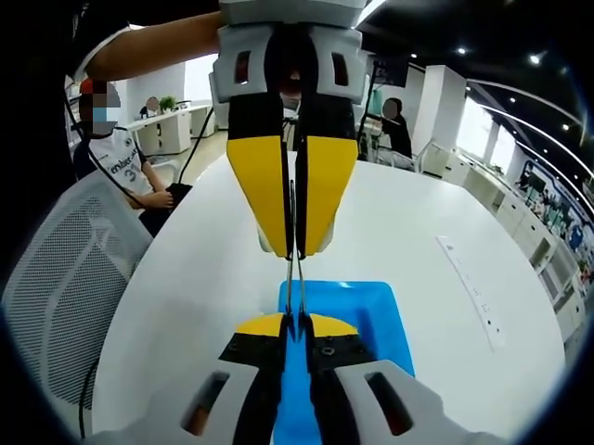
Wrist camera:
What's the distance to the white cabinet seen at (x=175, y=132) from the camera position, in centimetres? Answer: 251.2
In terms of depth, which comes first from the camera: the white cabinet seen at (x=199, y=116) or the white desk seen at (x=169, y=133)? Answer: white desk
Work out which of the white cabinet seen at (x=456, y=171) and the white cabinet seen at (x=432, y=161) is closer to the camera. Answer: white cabinet seen at (x=456, y=171)
